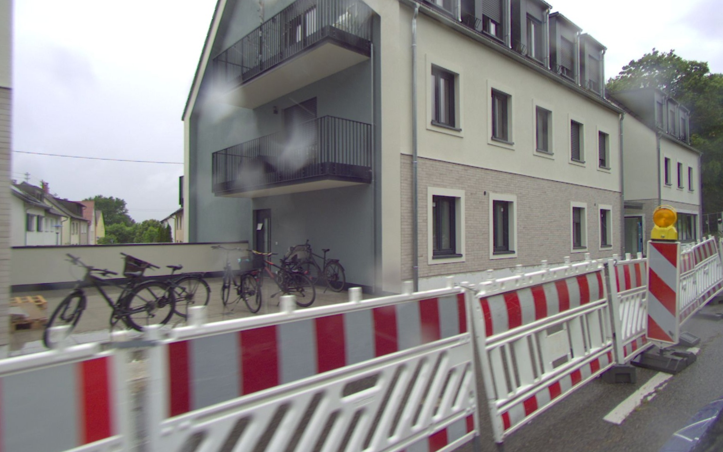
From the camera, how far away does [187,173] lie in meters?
17.6

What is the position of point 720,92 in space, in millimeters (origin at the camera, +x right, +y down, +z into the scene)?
(26757, -9625, 34226)

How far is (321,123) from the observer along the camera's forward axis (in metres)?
11.6

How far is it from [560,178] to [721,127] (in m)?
32.8

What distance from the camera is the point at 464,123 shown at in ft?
34.8

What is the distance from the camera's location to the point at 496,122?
11954 mm

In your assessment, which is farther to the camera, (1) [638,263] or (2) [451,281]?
(2) [451,281]

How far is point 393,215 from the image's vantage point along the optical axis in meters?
9.21

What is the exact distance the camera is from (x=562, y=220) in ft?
46.8

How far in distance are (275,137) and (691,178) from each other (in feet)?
82.1

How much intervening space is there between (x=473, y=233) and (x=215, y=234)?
32.8 feet

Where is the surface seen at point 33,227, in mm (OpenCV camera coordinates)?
(-25874, 154, 33163)

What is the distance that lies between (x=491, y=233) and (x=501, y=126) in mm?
3124

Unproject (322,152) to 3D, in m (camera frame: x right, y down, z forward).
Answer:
(-1.04, -1.87, 11.52)

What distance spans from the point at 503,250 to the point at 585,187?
18.1 feet

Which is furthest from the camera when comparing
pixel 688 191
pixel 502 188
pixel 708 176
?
pixel 708 176

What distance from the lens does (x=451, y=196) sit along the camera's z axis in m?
10.5

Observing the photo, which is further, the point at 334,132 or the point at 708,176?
the point at 708,176

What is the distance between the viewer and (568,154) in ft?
47.8

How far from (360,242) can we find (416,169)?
2337mm

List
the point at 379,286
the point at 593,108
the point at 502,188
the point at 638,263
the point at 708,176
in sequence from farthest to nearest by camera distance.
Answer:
the point at 708,176 → the point at 593,108 → the point at 502,188 → the point at 379,286 → the point at 638,263

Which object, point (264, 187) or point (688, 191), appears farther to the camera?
point (688, 191)

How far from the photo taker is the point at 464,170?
1054cm
